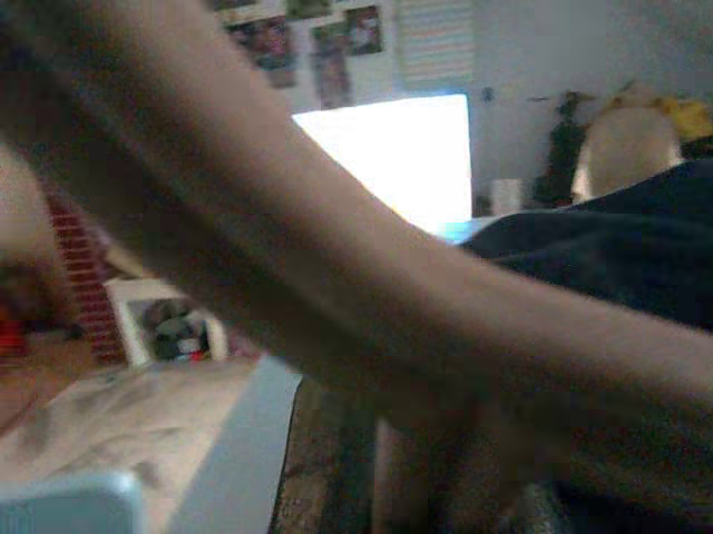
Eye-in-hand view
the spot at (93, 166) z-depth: 0.077 meters
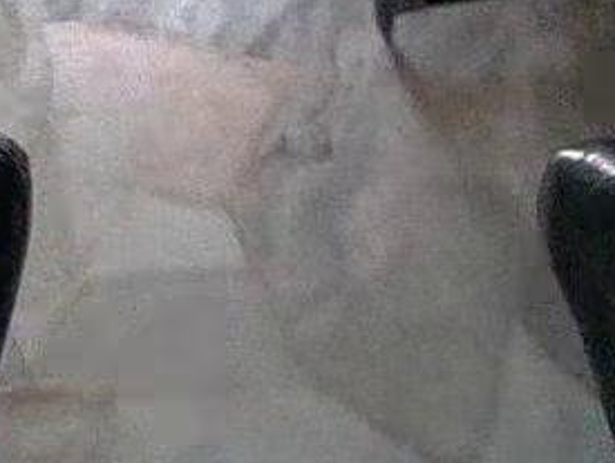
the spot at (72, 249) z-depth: 0.926 meters
